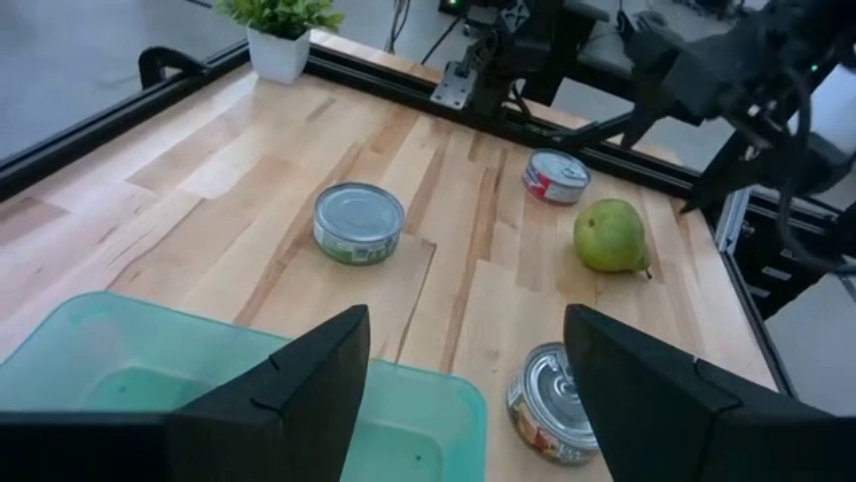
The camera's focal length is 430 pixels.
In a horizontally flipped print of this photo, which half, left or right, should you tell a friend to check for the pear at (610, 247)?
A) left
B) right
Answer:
A
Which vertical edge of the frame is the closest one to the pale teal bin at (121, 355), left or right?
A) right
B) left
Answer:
B
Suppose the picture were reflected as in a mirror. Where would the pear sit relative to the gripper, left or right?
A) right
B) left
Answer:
B
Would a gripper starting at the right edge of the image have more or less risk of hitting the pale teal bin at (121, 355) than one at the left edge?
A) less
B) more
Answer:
A
